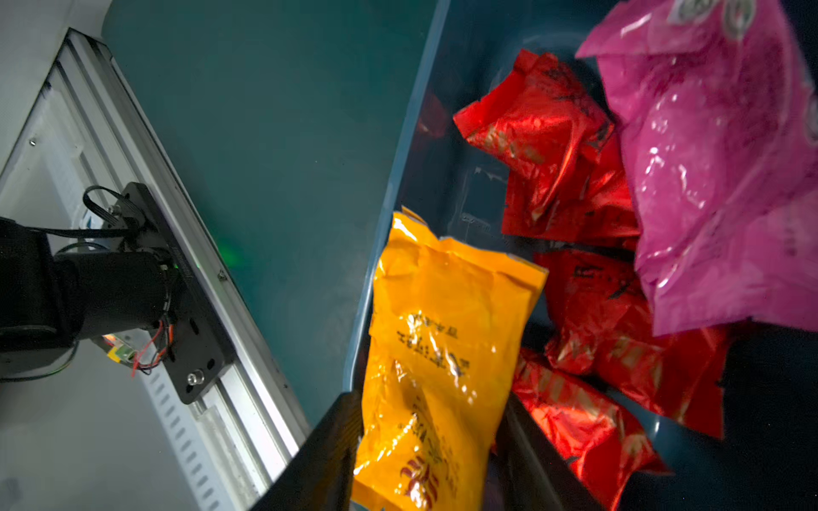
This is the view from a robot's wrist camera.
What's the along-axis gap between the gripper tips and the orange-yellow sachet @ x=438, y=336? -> 0.8 cm
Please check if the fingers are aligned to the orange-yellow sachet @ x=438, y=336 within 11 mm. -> no
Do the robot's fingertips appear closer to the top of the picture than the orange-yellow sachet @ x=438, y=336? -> no
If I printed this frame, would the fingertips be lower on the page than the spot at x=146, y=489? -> no
